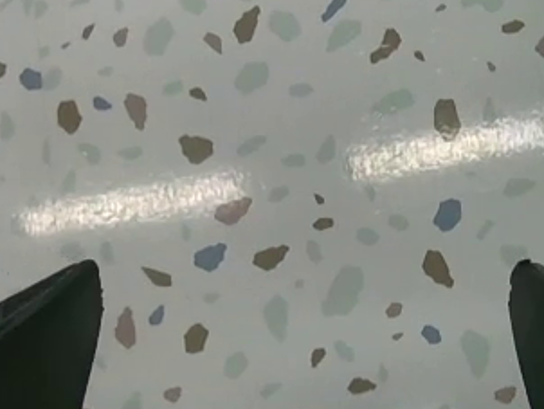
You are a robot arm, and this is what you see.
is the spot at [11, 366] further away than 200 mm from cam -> no
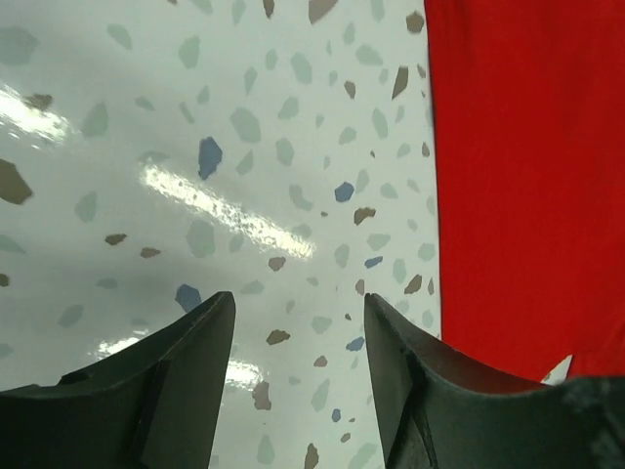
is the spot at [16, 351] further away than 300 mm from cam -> no
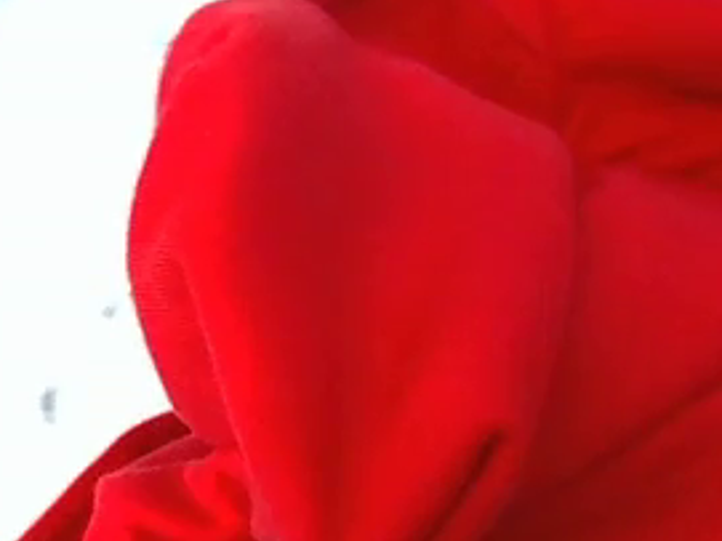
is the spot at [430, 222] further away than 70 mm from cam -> yes
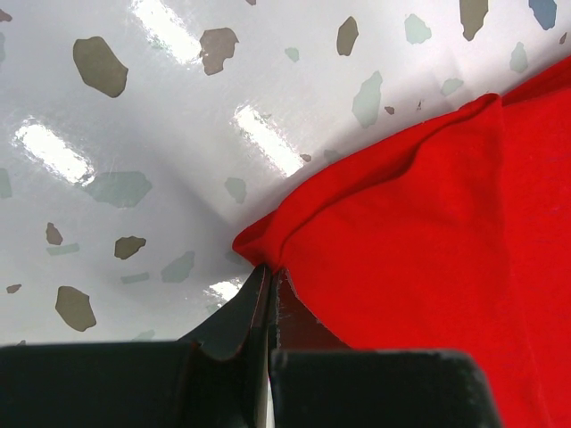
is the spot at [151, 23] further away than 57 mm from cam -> yes
